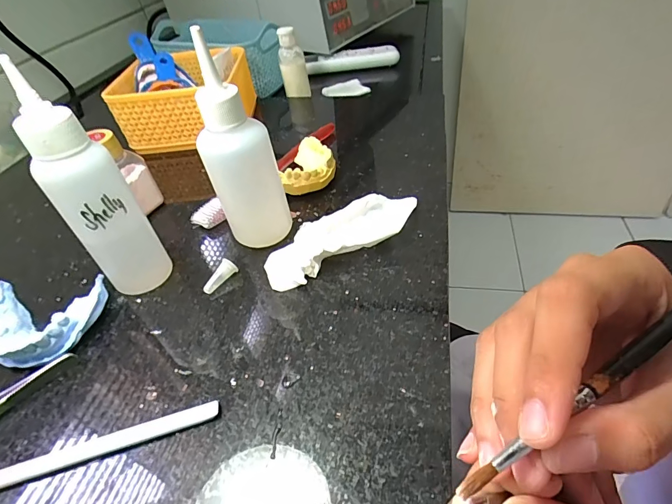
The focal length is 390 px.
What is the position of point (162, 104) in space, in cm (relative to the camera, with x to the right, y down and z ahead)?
(-17.1, -14.7, 41.0)

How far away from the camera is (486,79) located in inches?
40.18

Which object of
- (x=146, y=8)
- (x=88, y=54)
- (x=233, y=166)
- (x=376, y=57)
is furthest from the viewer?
(x=88, y=54)

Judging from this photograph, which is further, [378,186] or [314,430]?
[378,186]

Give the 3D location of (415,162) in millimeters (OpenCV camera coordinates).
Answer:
(79, -87, 374)

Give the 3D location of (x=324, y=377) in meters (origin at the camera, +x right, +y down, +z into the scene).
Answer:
(-0.005, 0.071, 0.223)

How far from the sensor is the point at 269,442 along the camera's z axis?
0.201 meters

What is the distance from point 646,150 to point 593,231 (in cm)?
34.1

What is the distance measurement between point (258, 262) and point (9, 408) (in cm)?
16.0

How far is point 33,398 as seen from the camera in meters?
0.239

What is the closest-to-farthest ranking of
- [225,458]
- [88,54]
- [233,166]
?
[225,458] → [233,166] → [88,54]

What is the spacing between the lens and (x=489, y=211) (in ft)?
4.755

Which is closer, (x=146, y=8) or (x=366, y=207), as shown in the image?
(x=366, y=207)

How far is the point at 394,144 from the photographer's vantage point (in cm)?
40.4

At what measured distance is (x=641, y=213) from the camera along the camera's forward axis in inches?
51.64

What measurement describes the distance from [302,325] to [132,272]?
4.92 inches

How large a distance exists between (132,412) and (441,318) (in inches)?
7.17

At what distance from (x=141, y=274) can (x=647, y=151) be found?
4.784ft

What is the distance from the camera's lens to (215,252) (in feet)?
1.024

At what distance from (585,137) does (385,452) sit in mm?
1307

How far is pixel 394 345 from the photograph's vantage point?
0.230 meters

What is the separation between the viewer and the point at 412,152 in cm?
38.7

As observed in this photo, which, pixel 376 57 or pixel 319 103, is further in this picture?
pixel 376 57
